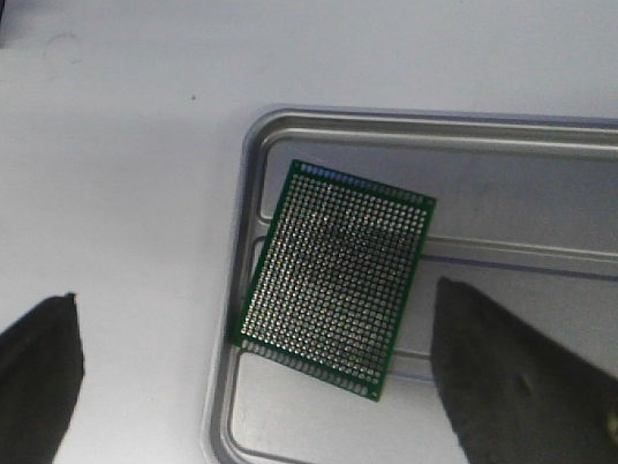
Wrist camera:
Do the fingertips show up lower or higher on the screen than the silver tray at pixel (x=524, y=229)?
lower
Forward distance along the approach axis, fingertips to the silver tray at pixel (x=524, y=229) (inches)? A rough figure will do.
4 inches
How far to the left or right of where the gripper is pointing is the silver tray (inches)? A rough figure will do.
right 4 inches
